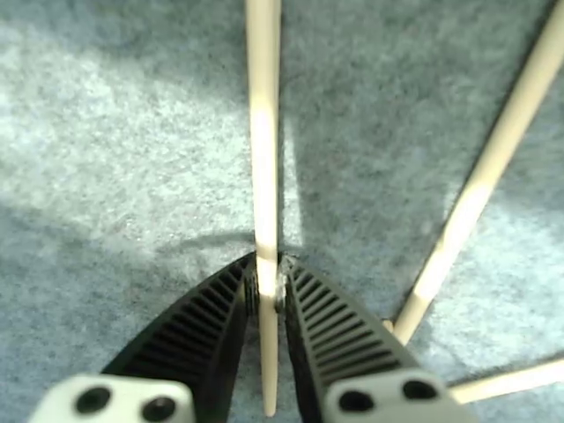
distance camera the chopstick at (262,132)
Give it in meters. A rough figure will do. 0.11 meters
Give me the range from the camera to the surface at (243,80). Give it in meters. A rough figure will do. 0.12 meters
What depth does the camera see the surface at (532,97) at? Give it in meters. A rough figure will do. 0.12 meters
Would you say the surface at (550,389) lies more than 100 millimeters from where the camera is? yes
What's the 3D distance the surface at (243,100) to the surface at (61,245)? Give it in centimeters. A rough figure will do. 9 centimeters
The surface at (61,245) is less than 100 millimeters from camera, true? no
